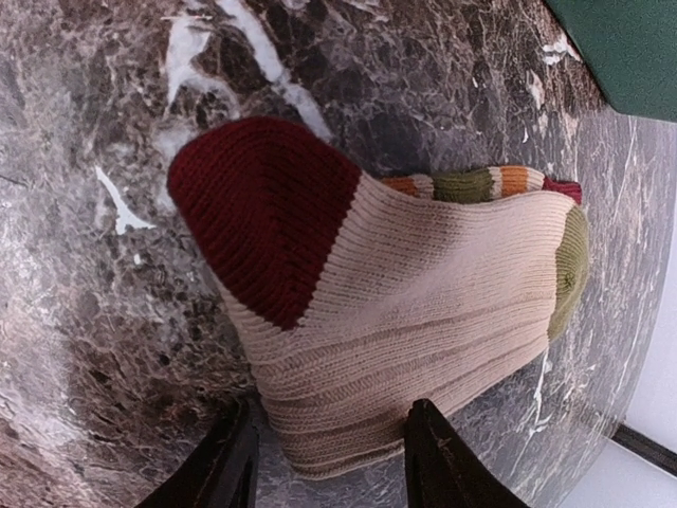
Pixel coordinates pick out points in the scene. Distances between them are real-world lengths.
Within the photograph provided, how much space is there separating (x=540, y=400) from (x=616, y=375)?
229mm

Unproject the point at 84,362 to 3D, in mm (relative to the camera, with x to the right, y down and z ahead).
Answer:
(-58, 26, 70)

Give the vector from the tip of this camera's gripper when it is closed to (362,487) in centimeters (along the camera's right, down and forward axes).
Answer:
(1.3, 4.4, 3.5)

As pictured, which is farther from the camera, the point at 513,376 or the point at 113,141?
the point at 513,376

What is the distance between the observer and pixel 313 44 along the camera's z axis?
0.257 feet

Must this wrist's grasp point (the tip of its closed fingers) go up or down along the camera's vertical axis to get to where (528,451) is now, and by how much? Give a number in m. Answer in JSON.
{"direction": "down", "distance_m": 0.095}

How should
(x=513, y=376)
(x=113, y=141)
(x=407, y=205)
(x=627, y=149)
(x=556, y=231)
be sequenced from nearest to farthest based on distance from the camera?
(x=113, y=141)
(x=407, y=205)
(x=556, y=231)
(x=513, y=376)
(x=627, y=149)

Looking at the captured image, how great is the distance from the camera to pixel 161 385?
81 mm

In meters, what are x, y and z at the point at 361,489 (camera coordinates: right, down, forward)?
(0.013, 0.098, 0.128)

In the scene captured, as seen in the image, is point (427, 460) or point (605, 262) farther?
point (605, 262)

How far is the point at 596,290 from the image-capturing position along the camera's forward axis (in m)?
0.197

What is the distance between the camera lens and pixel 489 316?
11.7 cm

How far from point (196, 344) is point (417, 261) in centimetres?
5.9

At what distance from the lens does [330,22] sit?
0.258 feet

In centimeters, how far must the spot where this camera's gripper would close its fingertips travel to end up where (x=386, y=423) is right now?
1.7

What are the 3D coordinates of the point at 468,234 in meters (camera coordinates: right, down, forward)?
(0.040, -0.005, 0.098)

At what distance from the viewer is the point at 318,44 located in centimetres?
7.9

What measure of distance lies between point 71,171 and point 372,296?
0.075 metres

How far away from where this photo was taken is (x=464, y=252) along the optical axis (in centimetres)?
10.0

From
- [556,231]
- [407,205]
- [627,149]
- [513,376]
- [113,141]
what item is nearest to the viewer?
[113,141]

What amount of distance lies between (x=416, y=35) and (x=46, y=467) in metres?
0.164

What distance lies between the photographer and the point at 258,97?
0.076 meters

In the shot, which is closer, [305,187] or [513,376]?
[305,187]

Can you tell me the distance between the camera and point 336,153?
0.242 feet

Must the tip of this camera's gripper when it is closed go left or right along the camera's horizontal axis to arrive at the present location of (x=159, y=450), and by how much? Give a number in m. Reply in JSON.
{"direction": "left", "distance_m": 0.048}

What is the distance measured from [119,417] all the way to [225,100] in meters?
0.083

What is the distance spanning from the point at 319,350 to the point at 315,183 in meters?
0.039
